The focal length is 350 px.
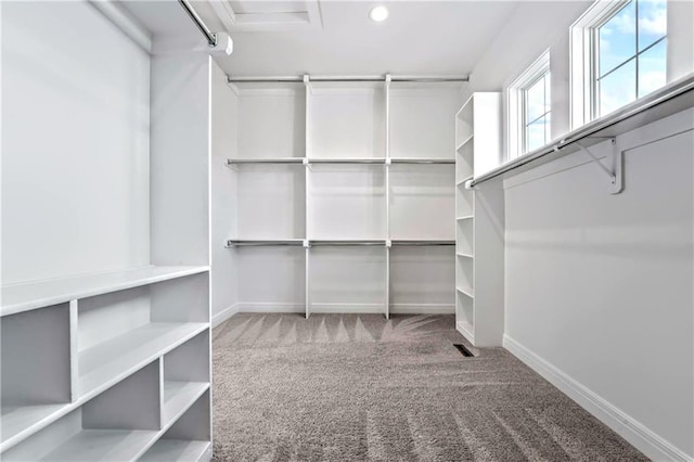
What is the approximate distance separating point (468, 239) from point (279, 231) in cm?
200

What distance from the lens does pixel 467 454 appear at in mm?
1392

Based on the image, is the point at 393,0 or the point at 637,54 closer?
the point at 637,54

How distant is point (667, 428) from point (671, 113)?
1.15 m

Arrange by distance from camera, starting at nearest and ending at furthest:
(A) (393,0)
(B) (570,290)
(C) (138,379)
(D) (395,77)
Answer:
1. (C) (138,379)
2. (B) (570,290)
3. (A) (393,0)
4. (D) (395,77)

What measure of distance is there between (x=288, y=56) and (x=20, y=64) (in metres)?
2.58

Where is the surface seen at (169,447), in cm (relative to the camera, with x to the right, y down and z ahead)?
(-67, 81, 131)

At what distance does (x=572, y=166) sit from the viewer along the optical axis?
1.83 m

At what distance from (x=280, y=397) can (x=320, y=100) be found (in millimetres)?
3061

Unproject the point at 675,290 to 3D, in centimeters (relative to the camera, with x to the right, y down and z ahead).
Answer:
(119, 22, 126)

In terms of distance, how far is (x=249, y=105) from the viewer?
12.7 feet

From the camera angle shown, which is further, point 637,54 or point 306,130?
point 306,130

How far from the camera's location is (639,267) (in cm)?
142

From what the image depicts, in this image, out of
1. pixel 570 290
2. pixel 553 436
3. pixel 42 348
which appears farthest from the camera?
pixel 570 290

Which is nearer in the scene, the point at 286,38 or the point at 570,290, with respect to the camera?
the point at 570,290

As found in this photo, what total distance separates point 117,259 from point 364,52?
273 cm

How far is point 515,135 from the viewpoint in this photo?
2703 mm

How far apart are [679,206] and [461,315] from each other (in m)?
2.13

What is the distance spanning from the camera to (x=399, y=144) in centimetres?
383

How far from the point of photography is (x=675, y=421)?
4.13 ft

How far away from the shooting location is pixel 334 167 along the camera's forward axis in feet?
12.5

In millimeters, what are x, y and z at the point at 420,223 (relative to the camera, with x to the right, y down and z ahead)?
(805, -78, 3822)

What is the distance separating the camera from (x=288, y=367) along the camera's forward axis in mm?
2305
